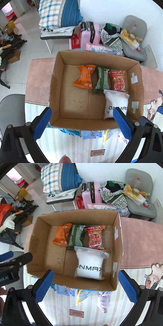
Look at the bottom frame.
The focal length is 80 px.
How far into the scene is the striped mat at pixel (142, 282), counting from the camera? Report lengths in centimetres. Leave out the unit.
24.7
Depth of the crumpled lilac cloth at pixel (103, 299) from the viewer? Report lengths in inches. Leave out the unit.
10.2
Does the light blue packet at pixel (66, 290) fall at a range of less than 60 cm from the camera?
yes
